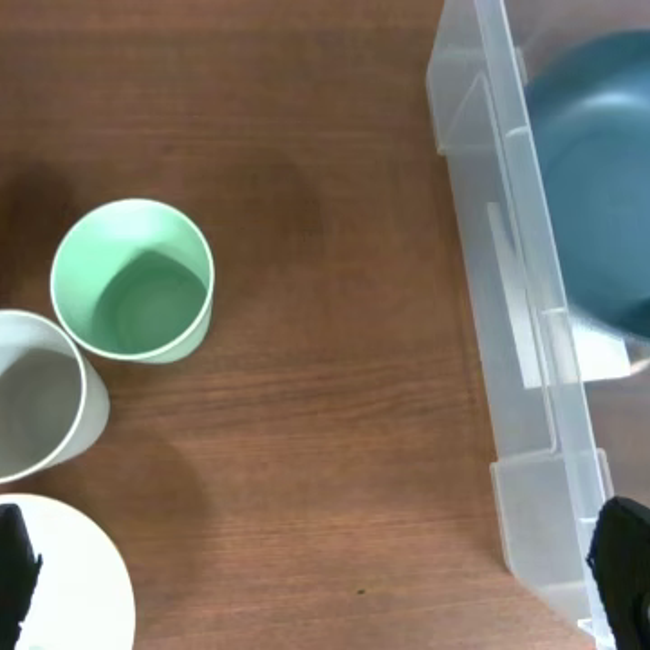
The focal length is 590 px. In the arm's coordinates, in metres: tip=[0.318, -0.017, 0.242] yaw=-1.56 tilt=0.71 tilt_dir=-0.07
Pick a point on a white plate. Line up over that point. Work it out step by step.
White plate: at (83, 614)
Where the gripper would land: (287, 493)
Error right in the image: about -0.105 m
Error up in the image: about -0.063 m
Image right, in the arm's axes = (cos(yaw), sin(yaw)) = (cos(-1.56), sin(-1.56)) = (0.011, -1.000)
Image up, in the arm's axes = (-sin(yaw), cos(yaw)) = (1.000, 0.011)
Move = error right * image right + error up * image up = -0.105 * (0.011, -1.000) + (-0.063) * (1.000, 0.011) = (-0.064, 0.104) m
Target = tip + move = (0.318, -0.017) + (-0.064, 0.104) = (0.254, 0.087) m
Distance to move = sqrt((-0.064)^2 + 0.104^2) = 0.122 m
Lined up before the move (within 0.02 m)? 0.122 >= 0.02, so no
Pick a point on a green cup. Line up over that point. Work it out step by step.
Green cup: at (130, 280)
Where the gripper would land: (287, 493)
Error right in the image: about -0.096 m
Error up in the image: about 0.121 m
Image right, in the arm's axes = (cos(yaw), sin(yaw)) = (cos(-1.56), sin(-1.56)) = (0.011, -1.000)
Image up, in the arm's axes = (-sin(yaw), cos(yaw)) = (1.000, 0.011)
Move = error right * image right + error up * image up = -0.096 * (0.011, -1.000) + 0.121 * (1.000, 0.011) = (0.120, 0.097) m
Target = tip + move = (0.318, -0.017) + (0.120, 0.097) = (0.438, 0.080) m
Distance to move = sqrt(0.120^2 + 0.097^2) = 0.154 m
Lined up before the move (within 0.02 m)? 0.154 >= 0.02, so no
